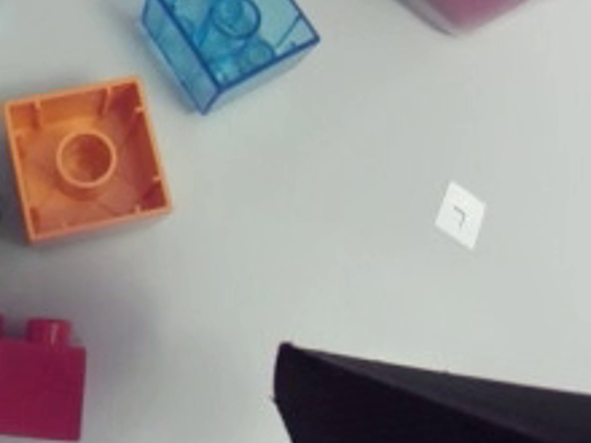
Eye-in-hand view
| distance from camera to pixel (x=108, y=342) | 141mm |
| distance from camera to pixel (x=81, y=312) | 140mm |
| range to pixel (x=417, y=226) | 177mm |
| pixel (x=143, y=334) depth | 145mm |
